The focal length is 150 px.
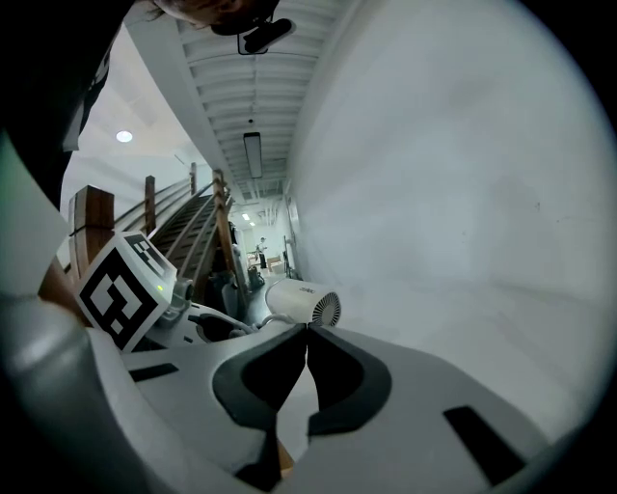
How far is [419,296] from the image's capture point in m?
0.561

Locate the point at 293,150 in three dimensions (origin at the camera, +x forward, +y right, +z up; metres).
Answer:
(2.201, -0.279, 1.687)

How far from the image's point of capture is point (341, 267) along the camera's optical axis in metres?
1.377

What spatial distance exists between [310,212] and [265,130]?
1.500 meters

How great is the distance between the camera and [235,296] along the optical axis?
6.488ft

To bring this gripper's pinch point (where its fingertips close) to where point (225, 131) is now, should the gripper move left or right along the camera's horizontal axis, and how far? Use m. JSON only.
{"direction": "left", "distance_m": 1.225}

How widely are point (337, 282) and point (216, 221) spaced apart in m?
2.215

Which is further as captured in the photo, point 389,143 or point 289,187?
point 289,187

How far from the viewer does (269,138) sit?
6.619 ft

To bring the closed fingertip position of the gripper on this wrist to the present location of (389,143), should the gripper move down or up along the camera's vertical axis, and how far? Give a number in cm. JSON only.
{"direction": "up", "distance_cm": 56.8}

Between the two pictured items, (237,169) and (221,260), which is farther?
(237,169)

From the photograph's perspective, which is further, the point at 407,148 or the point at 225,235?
the point at 225,235

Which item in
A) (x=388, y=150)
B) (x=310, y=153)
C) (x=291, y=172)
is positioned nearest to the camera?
(x=388, y=150)

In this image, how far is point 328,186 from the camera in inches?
51.81

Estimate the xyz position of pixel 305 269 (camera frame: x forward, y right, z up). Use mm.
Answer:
(3117, -100, -457)

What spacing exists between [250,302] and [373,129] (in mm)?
3403

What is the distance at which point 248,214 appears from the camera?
4470 millimetres

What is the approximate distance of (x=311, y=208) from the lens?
6.300 ft

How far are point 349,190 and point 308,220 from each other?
1240mm

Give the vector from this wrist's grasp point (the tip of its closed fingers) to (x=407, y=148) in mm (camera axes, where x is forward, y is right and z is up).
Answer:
(374, 432, 491)

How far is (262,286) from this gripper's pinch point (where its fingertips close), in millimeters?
4081

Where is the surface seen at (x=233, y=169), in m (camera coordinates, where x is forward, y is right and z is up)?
(2.679, -1.641, 1.719)

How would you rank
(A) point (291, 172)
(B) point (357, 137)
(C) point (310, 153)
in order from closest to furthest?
(B) point (357, 137) → (C) point (310, 153) → (A) point (291, 172)

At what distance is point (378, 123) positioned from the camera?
57.2 cm

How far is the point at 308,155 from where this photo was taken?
1.641 metres

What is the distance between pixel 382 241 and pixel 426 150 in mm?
514

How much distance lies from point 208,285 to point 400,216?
2.062m
